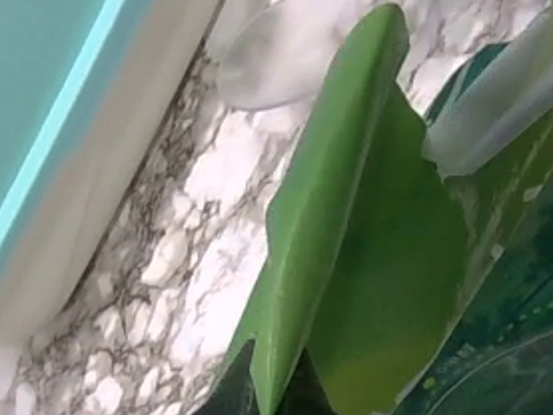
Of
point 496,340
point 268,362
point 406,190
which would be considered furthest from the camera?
point 496,340

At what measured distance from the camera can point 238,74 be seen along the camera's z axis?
1.549 feet

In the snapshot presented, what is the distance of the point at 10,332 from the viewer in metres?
0.461

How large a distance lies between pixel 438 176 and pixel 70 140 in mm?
288

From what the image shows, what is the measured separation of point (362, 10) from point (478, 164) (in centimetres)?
29.3

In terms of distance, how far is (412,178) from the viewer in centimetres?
15.1

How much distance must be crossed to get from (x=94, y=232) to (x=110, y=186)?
0.108 feet

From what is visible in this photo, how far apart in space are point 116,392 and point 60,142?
6.32 inches

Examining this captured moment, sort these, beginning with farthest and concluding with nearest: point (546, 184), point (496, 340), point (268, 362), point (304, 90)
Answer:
point (304, 90), point (496, 340), point (546, 184), point (268, 362)

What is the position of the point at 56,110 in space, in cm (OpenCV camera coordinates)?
(-11.0, -4.8, 40.2)

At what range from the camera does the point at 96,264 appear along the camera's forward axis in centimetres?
50.0

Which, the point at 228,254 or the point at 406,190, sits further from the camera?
the point at 228,254

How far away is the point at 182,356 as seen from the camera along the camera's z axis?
453mm

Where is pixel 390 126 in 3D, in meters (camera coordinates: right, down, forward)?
(0.021, -0.015, 0.144)

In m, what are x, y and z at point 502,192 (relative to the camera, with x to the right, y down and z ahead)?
(0.052, -0.003, 0.178)

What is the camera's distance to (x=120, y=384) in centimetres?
47.1

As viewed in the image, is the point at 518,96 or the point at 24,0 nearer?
the point at 518,96

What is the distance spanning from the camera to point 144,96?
17.89 inches

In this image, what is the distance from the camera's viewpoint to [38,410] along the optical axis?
1.644 ft

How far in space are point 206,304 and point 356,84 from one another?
1.132 feet

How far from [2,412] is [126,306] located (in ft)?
0.399

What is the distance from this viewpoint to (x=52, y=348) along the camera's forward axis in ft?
1.658
